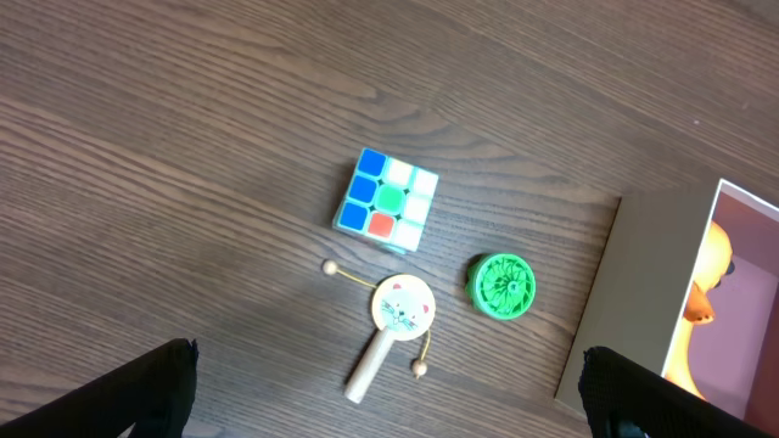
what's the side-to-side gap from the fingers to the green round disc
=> I'd say 86 mm to the right.
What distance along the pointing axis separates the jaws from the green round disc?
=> Approximately 187 mm.
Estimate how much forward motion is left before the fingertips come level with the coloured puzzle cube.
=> Still 171 mm.
